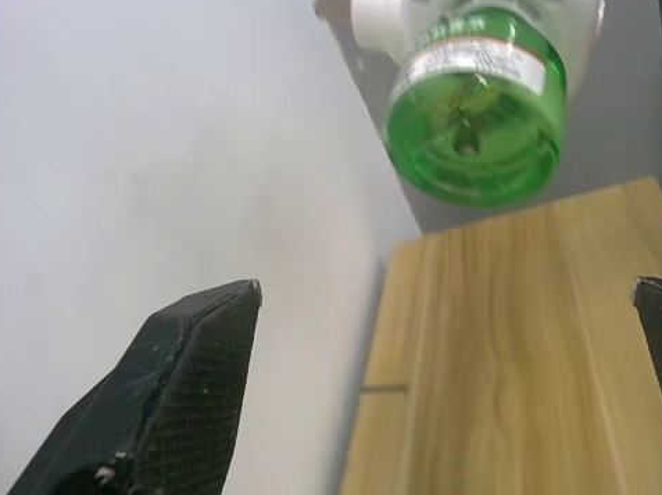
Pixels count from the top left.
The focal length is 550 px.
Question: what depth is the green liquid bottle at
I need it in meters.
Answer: Approx. 0.122 m

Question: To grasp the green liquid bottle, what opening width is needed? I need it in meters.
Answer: Approx. 0.040 m

